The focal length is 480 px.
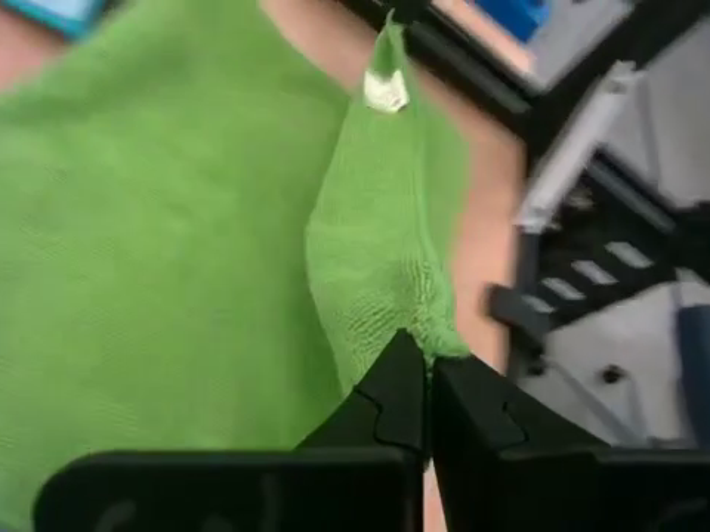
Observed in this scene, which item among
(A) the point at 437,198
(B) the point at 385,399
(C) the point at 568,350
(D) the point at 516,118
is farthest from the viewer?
(C) the point at 568,350

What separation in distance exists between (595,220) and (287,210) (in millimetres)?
349

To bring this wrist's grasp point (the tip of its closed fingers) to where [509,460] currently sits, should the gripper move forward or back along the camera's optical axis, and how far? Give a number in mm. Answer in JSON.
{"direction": "back", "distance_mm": 55}

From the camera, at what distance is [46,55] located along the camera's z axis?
24.2 cm

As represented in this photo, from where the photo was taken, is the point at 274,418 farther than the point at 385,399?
Yes

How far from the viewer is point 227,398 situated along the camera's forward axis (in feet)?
0.680

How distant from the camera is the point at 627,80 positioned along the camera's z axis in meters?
0.371

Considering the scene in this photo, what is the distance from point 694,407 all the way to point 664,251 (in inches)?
31.80

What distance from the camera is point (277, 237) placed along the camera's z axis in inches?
10.15

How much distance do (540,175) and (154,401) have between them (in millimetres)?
332

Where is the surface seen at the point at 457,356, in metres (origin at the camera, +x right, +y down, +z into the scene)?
(0.019, 0.017, 0.088)

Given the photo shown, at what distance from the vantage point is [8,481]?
0.528 feet

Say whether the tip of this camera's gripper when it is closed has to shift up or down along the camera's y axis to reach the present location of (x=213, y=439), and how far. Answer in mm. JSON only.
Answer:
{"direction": "down", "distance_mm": 51}

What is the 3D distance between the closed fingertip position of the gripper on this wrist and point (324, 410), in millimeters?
130

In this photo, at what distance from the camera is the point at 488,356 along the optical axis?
0.968ft

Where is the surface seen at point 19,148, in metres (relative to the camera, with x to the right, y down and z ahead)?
(-0.145, -0.051, 0.214)

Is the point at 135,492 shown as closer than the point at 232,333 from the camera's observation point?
Yes

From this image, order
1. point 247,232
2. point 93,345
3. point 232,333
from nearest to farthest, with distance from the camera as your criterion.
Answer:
point 93,345 → point 232,333 → point 247,232

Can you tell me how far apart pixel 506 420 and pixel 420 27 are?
1.385 feet

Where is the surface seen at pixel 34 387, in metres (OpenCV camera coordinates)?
(-0.116, 0.044, 0.177)

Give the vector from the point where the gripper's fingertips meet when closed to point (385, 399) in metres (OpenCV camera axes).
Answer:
(-0.011, 0.000, -0.038)

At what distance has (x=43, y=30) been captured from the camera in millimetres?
248

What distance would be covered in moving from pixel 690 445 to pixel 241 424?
1.228 metres

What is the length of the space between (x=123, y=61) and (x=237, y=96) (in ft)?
0.205

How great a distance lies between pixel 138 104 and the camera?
0.254 meters

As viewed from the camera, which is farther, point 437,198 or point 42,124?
point 437,198

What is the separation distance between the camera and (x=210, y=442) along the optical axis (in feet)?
0.642
